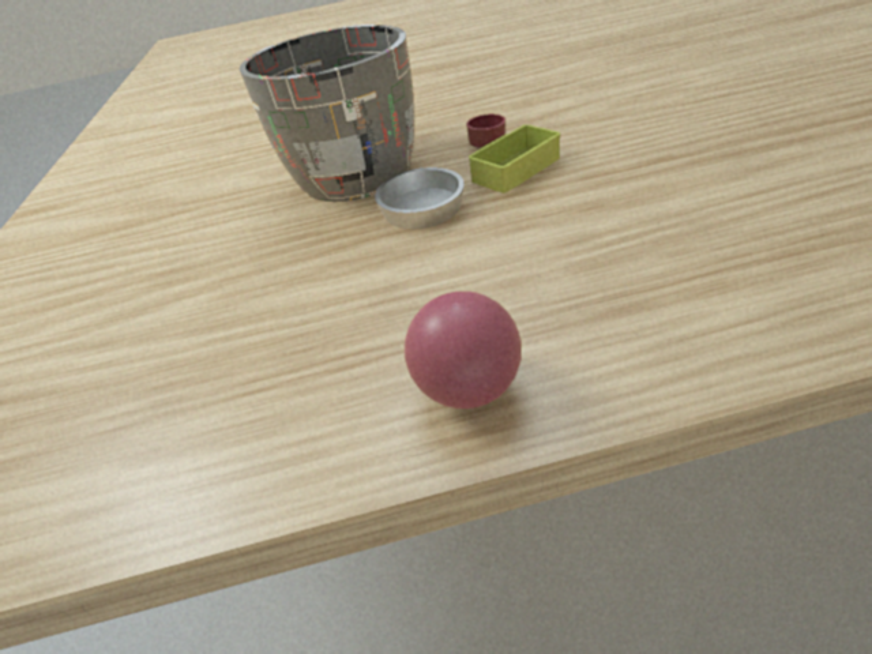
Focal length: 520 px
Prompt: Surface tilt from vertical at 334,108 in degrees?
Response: 1 deg

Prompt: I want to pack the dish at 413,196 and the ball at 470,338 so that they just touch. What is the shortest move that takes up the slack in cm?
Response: 13.2 centimeters

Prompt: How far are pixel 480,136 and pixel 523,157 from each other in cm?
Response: 8.0 centimeters

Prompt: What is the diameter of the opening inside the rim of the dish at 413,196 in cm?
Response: 6.3 centimeters

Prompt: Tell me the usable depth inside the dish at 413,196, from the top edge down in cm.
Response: 1.5 centimeters

